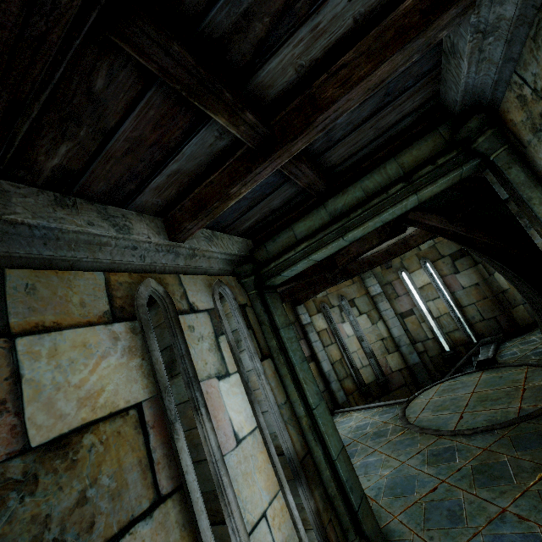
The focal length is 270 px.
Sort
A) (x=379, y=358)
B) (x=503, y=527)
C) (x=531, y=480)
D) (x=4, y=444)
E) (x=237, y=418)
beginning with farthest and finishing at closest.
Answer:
(x=379, y=358), (x=531, y=480), (x=503, y=527), (x=237, y=418), (x=4, y=444)

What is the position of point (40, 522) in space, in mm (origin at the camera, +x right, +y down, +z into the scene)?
(-1144, 1245, 1344)

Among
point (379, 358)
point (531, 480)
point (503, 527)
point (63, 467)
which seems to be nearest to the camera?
point (63, 467)

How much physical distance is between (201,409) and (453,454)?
470cm

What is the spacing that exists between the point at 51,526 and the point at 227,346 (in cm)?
179

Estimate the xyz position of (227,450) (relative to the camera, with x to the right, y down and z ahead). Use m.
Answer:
(-0.38, 1.56, 2.37)

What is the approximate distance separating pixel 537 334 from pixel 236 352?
10.3m

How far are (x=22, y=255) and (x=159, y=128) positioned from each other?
49.4 inches

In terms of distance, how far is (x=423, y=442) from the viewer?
17.4 ft

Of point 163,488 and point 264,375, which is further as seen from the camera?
point 264,375

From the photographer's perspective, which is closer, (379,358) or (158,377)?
(158,377)

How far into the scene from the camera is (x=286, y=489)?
2.62 meters

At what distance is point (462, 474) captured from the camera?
158 inches

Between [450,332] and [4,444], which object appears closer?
[4,444]

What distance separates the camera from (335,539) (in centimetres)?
289

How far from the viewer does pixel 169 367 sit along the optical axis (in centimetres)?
244

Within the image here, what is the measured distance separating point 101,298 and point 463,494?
5.07m

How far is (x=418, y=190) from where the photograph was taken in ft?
9.92

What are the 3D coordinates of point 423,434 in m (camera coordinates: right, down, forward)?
(3.12, 3.36, 5.56)

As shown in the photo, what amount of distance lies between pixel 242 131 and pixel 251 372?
2.49 m

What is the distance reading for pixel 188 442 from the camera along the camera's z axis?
229 cm

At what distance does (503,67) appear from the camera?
2.00m

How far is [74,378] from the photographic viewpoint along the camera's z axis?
1.74m
